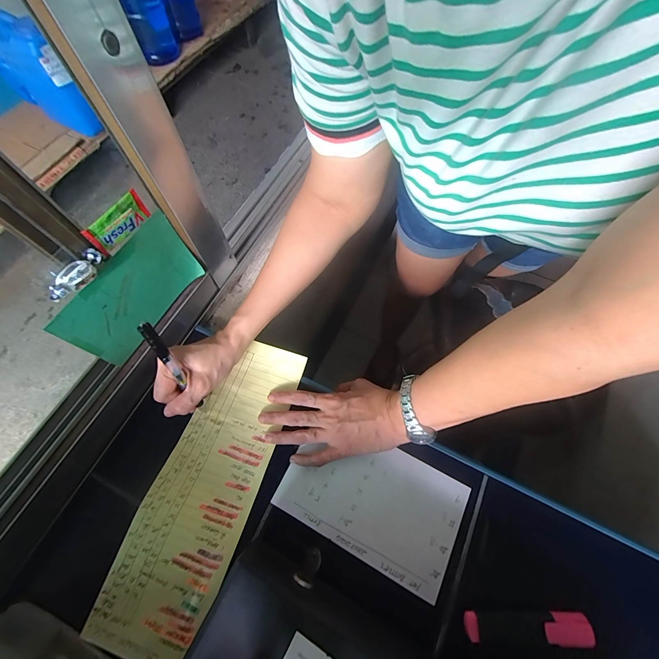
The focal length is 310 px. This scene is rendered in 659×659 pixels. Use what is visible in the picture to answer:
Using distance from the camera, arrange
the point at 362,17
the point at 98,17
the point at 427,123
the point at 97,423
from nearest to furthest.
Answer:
the point at 362,17 < the point at 427,123 < the point at 98,17 < the point at 97,423

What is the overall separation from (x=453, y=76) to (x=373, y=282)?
45.66 inches

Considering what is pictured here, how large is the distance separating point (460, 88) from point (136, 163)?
0.253 m

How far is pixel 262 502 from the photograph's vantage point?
33.5 centimetres

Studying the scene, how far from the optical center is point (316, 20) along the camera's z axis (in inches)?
7.45

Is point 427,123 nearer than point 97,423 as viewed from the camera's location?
Yes

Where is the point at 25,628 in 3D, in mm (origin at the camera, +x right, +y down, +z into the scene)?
(-277, 272, 280)

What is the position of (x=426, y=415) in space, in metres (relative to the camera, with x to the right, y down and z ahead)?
(0.091, 0.081, 0.289)

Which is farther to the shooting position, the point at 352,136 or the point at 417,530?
the point at 417,530

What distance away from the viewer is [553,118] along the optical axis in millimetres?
146

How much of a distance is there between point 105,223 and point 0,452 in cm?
171.2

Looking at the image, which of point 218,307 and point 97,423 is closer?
point 97,423

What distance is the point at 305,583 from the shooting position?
0.885 ft

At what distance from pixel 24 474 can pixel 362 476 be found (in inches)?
13.55

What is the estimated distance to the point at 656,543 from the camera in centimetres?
42.3

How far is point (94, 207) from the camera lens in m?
2.049

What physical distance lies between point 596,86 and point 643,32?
2.0 centimetres

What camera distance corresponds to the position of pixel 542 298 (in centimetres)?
19.0

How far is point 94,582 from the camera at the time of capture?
16.24 inches

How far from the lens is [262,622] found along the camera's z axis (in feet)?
0.742

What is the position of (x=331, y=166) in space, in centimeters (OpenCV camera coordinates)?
(0.2, -16.2, 30.6)

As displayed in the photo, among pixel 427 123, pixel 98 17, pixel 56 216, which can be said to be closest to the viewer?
pixel 427 123

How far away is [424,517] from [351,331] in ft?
3.114
